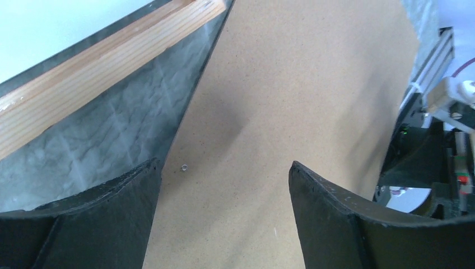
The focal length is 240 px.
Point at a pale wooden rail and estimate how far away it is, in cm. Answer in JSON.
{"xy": [55, 94], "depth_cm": 11.2}
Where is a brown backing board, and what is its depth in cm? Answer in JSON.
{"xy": [297, 98], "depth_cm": 23.1}
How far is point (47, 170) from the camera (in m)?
0.127
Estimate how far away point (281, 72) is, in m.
0.214
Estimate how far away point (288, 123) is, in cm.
22.8
